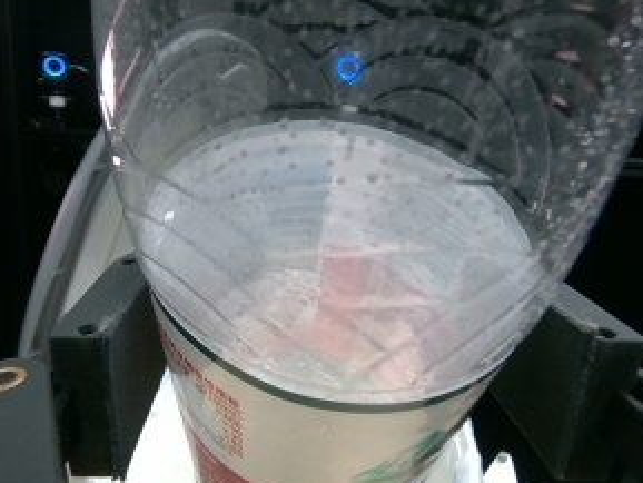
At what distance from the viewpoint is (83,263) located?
0.192 metres

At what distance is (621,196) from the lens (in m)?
1.156

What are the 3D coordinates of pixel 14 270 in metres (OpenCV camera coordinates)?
(-0.951, 0.089, 1.407)

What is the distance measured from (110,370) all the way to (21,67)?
159.9 cm

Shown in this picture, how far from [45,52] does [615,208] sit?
1576 millimetres

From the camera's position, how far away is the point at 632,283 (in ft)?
3.926

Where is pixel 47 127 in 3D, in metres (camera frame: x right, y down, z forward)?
(-0.786, -0.327, 1.317)

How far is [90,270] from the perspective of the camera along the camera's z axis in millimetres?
204

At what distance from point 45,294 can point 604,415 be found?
0.619ft

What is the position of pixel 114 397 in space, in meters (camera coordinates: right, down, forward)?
(-0.030, 0.023, 0.068)

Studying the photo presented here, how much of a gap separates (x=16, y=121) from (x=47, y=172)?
0.560 ft

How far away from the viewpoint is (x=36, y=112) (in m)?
1.344

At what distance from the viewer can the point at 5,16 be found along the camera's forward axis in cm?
128.2

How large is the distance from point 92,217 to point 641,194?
126.2 centimetres

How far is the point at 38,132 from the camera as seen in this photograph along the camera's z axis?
51.95 inches

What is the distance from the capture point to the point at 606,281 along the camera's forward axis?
3.945ft

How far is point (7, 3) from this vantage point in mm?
1283
